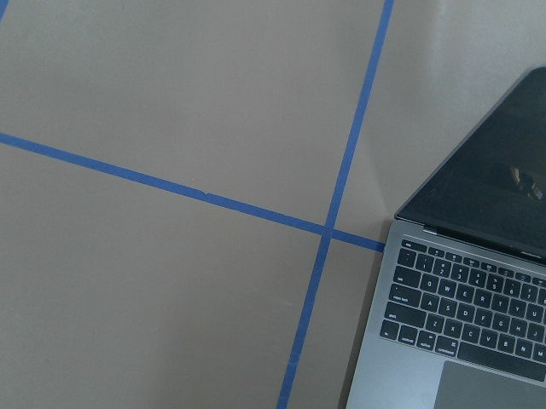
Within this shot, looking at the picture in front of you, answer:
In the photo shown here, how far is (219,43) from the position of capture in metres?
0.43

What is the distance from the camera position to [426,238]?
1.357 feet

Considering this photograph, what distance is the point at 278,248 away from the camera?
410 millimetres

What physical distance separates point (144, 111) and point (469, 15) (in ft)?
1.25

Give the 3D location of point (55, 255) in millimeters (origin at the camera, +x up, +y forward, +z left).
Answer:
(-49, 397, 218)

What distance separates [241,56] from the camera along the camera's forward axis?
43.1 cm

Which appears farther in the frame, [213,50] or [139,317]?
[213,50]

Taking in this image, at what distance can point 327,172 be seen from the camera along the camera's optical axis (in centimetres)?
42.2

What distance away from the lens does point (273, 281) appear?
0.41 m

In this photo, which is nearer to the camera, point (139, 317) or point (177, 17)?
point (139, 317)

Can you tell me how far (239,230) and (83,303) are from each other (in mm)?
171

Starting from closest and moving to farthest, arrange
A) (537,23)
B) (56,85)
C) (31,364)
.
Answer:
1. (31,364)
2. (56,85)
3. (537,23)

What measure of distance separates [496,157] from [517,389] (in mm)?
265

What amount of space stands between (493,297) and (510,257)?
0.05 m

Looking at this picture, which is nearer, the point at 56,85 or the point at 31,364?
the point at 31,364

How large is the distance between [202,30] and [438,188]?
296 mm

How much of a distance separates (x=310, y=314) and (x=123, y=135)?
0.885 feet

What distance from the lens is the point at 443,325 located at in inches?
15.89

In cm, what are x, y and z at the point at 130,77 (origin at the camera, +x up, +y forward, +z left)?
(13.7, 42.2, 15.1)

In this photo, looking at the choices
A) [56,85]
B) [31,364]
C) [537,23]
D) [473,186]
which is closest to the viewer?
[473,186]

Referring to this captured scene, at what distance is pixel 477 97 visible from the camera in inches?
17.36

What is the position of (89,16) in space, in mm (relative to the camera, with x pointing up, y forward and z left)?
(205, 426, 199)

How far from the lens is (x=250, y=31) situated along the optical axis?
43.5 centimetres
